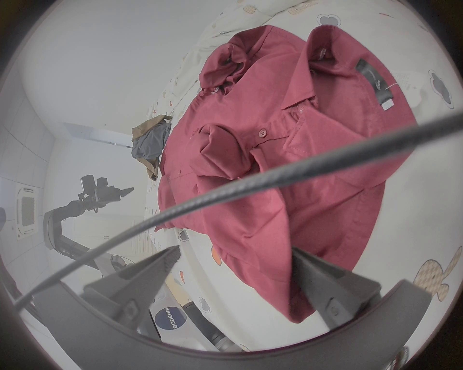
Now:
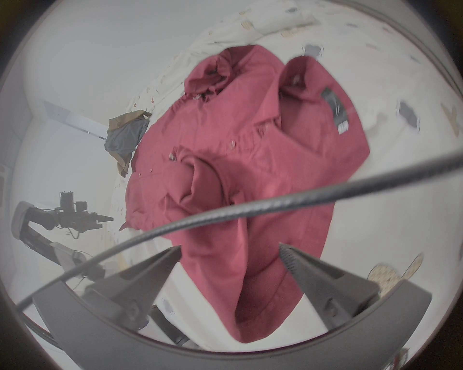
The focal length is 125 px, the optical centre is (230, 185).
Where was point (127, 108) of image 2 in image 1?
[147, 116]
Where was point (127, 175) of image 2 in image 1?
[157, 178]
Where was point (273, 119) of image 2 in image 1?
[308, 98]
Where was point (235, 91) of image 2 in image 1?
[256, 76]
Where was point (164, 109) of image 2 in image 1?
[184, 109]
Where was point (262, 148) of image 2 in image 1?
[300, 134]
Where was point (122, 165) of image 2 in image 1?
[152, 170]
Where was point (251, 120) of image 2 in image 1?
[281, 104]
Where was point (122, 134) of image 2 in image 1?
[147, 140]
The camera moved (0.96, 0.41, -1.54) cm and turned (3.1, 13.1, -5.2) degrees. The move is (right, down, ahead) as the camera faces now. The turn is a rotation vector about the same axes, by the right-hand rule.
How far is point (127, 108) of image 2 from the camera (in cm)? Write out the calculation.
Same point in image 1: (147, 116)
Lens distortion: too large to triangulate
Estimated depth ≈ 97.5 cm
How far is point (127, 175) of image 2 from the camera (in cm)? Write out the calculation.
Same point in image 1: (157, 178)
Lens distortion: too large to triangulate
Estimated depth ≈ 62.6 cm
